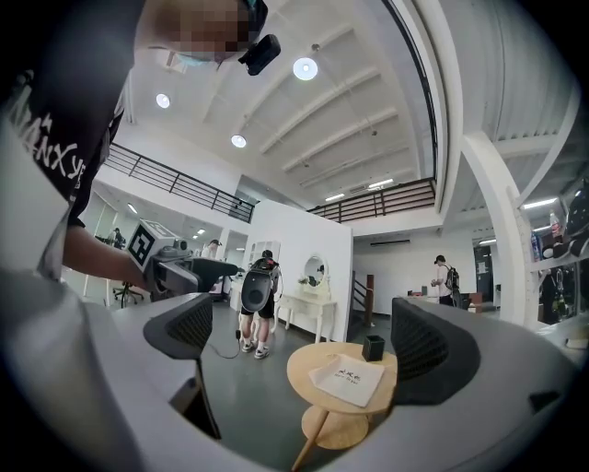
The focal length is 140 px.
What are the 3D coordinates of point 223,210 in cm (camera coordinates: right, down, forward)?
(-278.9, -78.3, 495.3)

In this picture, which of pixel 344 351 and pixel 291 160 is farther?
pixel 291 160

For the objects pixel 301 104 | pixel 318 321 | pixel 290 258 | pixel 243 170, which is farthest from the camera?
pixel 243 170

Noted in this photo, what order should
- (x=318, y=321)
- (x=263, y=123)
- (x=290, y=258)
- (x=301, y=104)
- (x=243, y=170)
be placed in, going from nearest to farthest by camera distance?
(x=318, y=321), (x=290, y=258), (x=301, y=104), (x=263, y=123), (x=243, y=170)

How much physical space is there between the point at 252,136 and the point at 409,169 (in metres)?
7.280

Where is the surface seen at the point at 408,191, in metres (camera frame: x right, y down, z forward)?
(3.068, -1.092, 3.155)

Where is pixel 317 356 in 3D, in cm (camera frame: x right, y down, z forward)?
(11.0, 66.2, 59.0)

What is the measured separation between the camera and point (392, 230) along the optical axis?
3.182 metres

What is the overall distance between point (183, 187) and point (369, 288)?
6.452 m

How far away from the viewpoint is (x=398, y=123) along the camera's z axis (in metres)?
3.589

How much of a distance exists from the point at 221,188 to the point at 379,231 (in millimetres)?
5654

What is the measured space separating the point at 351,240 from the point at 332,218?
2.512 meters

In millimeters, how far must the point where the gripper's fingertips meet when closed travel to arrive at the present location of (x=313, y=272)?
2713

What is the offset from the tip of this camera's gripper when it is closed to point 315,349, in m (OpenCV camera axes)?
(0.116, 0.629, 0.551)

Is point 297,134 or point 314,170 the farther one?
point 314,170

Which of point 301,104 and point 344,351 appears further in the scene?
point 301,104

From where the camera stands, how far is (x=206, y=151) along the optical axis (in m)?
4.616

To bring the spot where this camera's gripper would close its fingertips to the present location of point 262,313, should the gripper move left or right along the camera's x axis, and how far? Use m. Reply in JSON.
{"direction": "left", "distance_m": 0.409}

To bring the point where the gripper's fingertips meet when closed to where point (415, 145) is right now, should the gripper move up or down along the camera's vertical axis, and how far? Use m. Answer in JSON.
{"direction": "up", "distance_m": 2.745}

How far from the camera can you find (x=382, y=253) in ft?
13.760

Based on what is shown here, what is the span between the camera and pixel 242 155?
5.741m

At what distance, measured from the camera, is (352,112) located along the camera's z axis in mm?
3792

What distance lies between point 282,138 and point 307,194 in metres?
4.019

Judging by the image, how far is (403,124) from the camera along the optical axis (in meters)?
3.307

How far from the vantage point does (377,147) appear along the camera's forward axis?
15.702ft

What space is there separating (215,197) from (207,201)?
33.9 cm

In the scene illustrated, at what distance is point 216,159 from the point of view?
16.170ft
